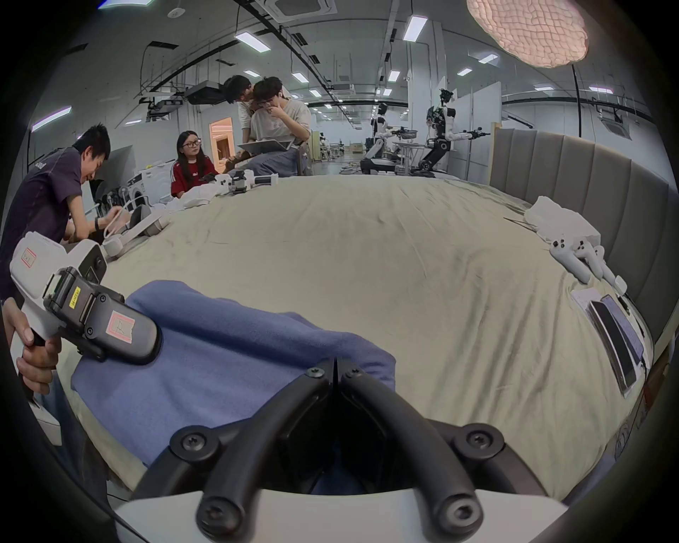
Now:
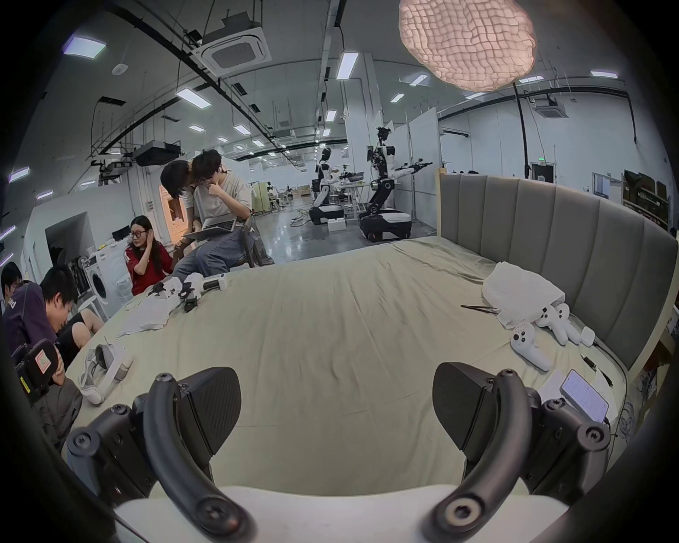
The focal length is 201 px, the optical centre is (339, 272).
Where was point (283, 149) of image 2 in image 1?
[340, 103]
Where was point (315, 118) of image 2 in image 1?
[377, 77]
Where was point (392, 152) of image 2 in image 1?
[452, 114]
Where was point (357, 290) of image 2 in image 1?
[406, 190]
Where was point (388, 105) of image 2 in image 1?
[454, 76]
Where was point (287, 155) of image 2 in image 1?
[343, 110]
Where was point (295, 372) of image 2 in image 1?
[340, 216]
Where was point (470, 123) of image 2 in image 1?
[535, 116]
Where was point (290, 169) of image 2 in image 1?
[344, 125]
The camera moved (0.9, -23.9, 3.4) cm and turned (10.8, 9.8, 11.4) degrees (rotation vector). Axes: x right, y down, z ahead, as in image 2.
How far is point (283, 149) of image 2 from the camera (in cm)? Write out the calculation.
Match in image 1: (340, 103)
Lens distortion: too large to triangulate
Depth ≈ 619.8 cm
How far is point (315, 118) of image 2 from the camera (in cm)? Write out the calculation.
Match in image 1: (377, 77)
Lens distortion: too large to triangulate
Depth ≈ 586.0 cm
